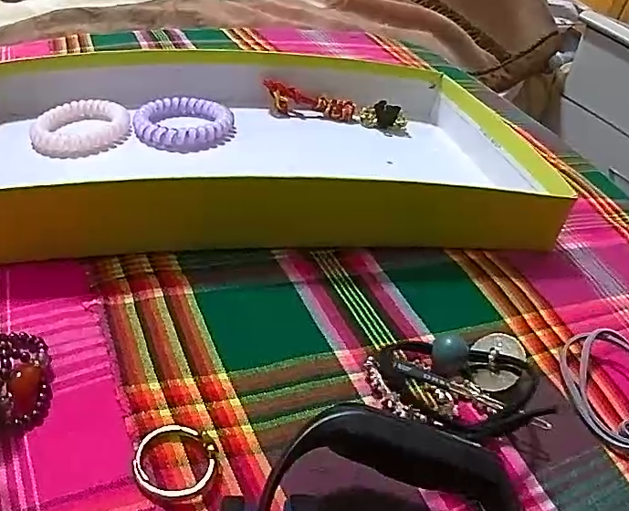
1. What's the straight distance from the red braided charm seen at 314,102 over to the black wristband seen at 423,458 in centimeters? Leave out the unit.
25.3
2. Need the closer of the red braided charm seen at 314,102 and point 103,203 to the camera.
point 103,203
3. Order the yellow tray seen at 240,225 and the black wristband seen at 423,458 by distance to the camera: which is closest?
black wristband
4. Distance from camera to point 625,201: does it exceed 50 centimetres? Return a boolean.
False
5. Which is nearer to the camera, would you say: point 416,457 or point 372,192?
point 416,457
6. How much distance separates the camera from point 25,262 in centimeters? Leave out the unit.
18.8
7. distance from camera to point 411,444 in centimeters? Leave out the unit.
12.2
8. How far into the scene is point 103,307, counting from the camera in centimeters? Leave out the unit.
17.9
